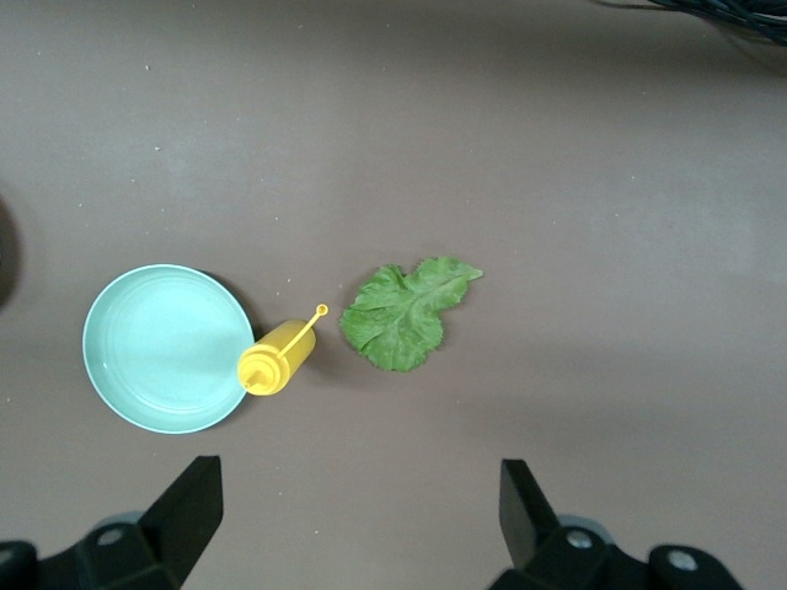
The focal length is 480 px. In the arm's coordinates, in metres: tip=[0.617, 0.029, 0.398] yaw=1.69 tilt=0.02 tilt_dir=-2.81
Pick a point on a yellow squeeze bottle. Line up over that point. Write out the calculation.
Yellow squeeze bottle: at (272, 361)
Going straight down, the gripper lands at: (385, 317)
Error right in the image ≈ -0.097 m
Error up in the image ≈ -0.019 m
Image right, in the arm's axes = (cos(yaw), sin(yaw)) = (cos(1.69), sin(1.69)) = (-0.119, 0.993)
Image up, in the arm's axes = (-sin(yaw), cos(yaw)) = (-0.993, -0.119)
Move = error right × image right + error up × image up = -0.097 × (-0.119, 0.993) + (-0.019) × (-0.993, -0.119) = (0.030, -0.094) m
New position = tip + move = (0.617, 0.029) + (0.030, -0.094) = (0.647, -0.065) m
Distance to move = √(0.030² + (-0.094)²) = 0.099 m
Lined up before the move (within 0.02 m)? 0.099 ≥ 0.02, so no
